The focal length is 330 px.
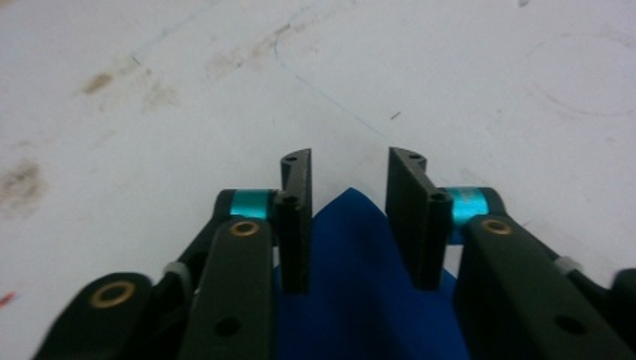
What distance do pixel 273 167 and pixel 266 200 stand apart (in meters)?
0.055

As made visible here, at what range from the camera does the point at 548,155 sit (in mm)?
125

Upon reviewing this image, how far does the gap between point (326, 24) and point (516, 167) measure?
0.404 ft

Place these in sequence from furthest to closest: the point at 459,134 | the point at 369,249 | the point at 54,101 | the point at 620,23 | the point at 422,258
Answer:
the point at 54,101 → the point at 620,23 → the point at 459,134 → the point at 369,249 → the point at 422,258

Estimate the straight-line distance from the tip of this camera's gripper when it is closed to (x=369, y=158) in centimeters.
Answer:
2.9

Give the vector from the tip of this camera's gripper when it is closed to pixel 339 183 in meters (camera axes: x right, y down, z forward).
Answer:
(0.000, -0.005, 0.018)

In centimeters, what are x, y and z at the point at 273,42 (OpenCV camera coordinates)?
(-2.4, -7.6, 18.0)

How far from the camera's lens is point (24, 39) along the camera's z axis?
0.701ft

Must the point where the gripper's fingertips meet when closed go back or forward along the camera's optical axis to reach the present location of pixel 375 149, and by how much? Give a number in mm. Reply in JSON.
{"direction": "forward", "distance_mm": 24}

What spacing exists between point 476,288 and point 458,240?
1.5cm

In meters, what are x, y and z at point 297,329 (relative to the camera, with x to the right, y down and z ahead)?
(-0.006, 0.048, 0.105)

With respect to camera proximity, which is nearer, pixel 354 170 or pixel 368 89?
pixel 354 170

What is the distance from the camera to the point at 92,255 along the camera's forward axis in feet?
0.419

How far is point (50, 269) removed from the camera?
0.127 m

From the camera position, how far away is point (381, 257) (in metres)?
0.112

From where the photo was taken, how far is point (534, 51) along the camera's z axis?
0.152 m

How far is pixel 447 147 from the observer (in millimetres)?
132

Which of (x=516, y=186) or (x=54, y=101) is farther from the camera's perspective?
(x=54, y=101)

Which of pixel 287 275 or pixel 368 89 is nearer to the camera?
pixel 287 275

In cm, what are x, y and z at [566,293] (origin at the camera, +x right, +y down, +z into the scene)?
(4.1, 1.9, 5.3)

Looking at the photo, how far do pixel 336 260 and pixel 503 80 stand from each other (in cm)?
11.1

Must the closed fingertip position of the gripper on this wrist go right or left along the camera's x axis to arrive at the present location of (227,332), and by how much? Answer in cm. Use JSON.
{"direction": "left", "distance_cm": 2.3}

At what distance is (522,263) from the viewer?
0.061m

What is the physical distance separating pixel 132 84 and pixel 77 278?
10.4 centimetres

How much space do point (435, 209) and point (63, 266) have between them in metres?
0.140

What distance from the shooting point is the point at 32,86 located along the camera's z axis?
18.8cm

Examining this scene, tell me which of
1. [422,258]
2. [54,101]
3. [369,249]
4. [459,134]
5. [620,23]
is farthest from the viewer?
[54,101]
